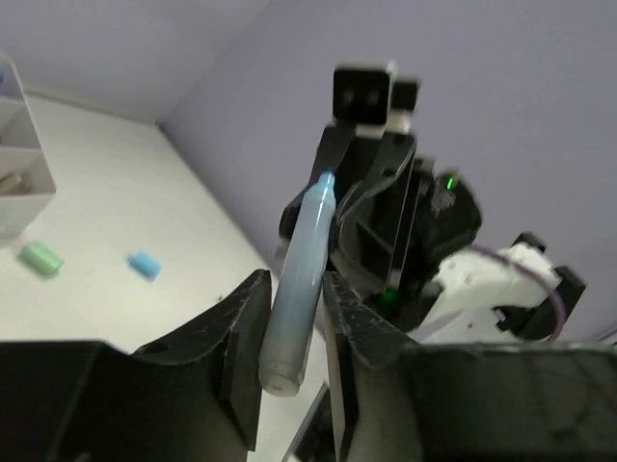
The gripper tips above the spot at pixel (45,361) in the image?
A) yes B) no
A) yes
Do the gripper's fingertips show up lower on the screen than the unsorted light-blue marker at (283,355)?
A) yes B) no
B) no
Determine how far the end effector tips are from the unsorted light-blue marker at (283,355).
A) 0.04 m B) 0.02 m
A) 0.04 m
